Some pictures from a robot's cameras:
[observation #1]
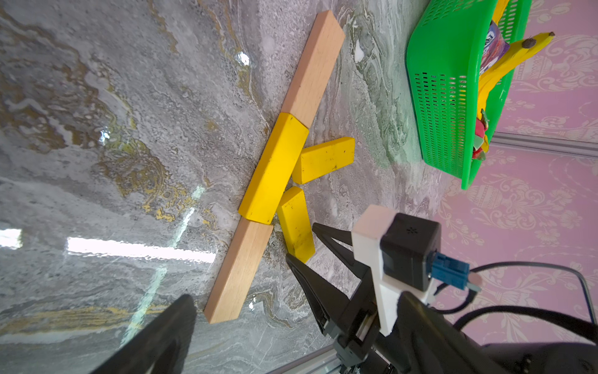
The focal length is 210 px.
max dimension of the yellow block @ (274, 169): 9.0 centimetres.
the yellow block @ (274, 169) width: 3.2 centimetres.
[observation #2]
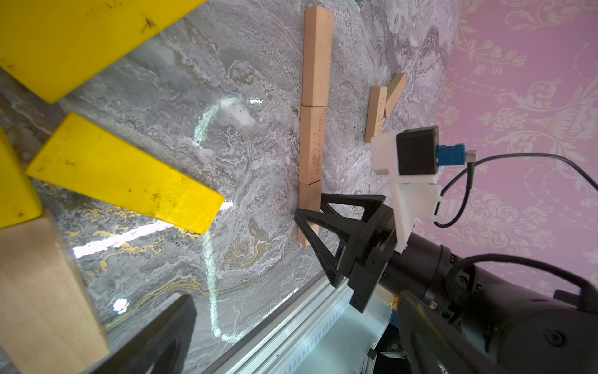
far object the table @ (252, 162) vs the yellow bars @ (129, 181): The table.
